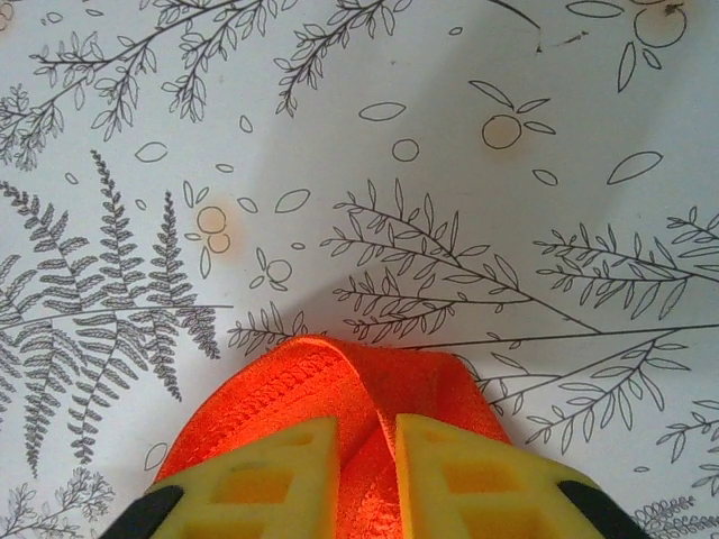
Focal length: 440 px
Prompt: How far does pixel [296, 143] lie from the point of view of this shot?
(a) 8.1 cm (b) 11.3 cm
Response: b

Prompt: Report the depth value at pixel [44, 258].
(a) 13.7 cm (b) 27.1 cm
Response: a

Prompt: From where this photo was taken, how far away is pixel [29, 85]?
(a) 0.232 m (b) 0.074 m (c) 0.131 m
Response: c

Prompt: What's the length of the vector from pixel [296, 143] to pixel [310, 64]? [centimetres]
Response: 2.0 cm

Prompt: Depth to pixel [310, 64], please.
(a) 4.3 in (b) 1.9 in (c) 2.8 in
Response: a

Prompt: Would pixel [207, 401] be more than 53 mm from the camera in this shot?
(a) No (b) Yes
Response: b

